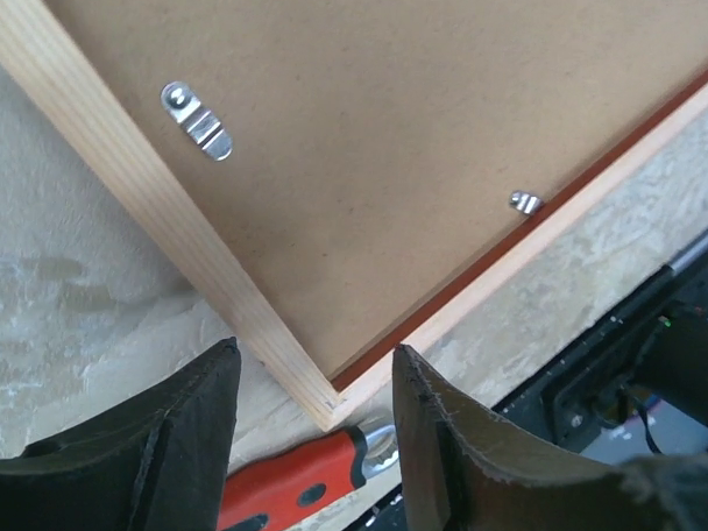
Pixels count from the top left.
<question>Please tell me the depth of the spot at pixel (34, 397) as seen from the camera. Report lengths in cm.</question>
<answer>14.7</answer>
<question>Which is nearer to the camera, would you say: the spot at pixel (514, 467) or the spot at pixel (624, 256)?</question>
<answer>spot at pixel (514, 467)</answer>
<question>The spot at pixel (310, 205) or the spot at pixel (687, 26): which one is farther away from the camera?</question>
<answer>spot at pixel (687, 26)</answer>
<question>What's the camera depth reading for the spot at pixel (96, 169) (cm)?</question>
<answer>11.5</answer>
<question>how far away is the spot at pixel (672, 283) from the camera in this shot
Report lengths in cm.</question>
<answer>34.6</answer>
<question>Give the 3D distance separating the spot at pixel (624, 256) and the spot at pixel (687, 26). Report lengths in cm.</question>
<answer>12.8</answer>
